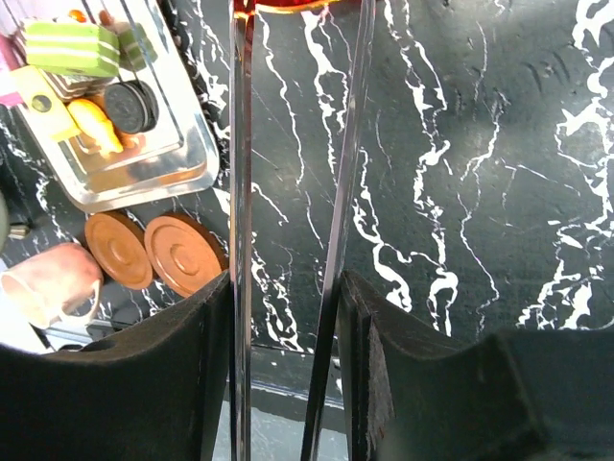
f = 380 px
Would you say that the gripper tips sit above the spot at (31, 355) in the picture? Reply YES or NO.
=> YES.
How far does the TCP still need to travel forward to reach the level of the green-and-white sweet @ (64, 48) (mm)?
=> It's 229 millimetres.
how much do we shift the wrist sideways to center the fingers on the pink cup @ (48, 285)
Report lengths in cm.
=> Just about 31.0 centimetres to the left.
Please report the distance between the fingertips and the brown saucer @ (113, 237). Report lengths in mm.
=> The fingertips are 384 millimetres from the brown saucer @ (113, 237).
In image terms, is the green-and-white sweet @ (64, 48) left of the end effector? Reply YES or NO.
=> YES
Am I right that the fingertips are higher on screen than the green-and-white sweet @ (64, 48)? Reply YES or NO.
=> NO.
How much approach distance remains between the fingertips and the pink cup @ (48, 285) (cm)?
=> 16.8 centimetres ahead.
